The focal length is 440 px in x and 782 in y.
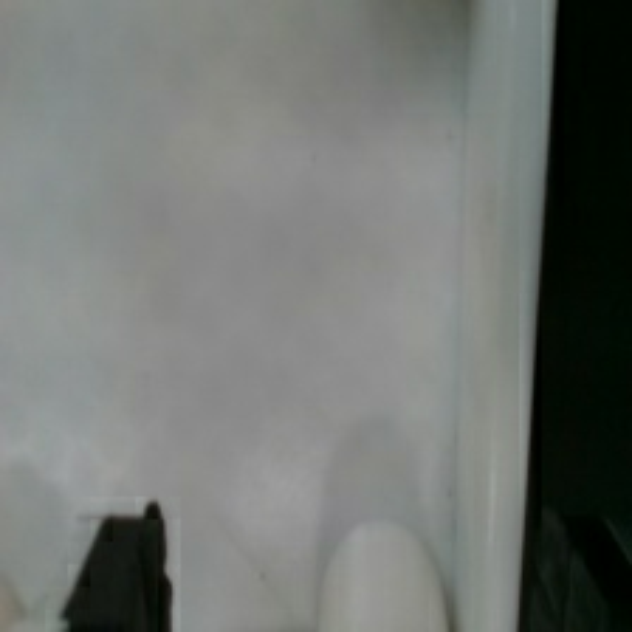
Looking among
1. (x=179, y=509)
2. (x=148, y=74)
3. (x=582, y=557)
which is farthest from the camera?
(x=179, y=509)

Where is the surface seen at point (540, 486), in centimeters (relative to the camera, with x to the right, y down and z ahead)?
(5.9, 2.6, 11.9)

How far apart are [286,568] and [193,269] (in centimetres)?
5.3

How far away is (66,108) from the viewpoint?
103 millimetres

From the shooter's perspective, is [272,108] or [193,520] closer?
[272,108]

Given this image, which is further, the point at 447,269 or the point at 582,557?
the point at 447,269

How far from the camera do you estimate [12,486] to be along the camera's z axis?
122mm

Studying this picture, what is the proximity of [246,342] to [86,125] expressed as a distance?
0.152 ft

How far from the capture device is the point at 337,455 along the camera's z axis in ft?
0.38

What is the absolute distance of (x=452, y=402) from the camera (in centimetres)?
11.3

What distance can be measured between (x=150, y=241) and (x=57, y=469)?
0.05 m

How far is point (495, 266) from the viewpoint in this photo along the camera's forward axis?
0.350 ft

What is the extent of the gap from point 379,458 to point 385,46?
2.24 inches

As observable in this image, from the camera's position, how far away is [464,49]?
96mm

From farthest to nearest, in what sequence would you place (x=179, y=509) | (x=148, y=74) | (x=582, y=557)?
(x=179, y=509) → (x=148, y=74) → (x=582, y=557)

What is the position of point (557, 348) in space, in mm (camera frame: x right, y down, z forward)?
(59, 5, 112)

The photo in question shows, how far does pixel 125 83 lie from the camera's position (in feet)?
0.33

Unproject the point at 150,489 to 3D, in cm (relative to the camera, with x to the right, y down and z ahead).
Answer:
(-4.6, 2.7, 12.0)

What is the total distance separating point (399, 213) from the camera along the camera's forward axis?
0.341 feet

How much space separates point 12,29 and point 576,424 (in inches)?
5.74

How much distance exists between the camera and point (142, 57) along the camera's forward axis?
10.0 centimetres

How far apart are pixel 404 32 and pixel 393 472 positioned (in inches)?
2.39
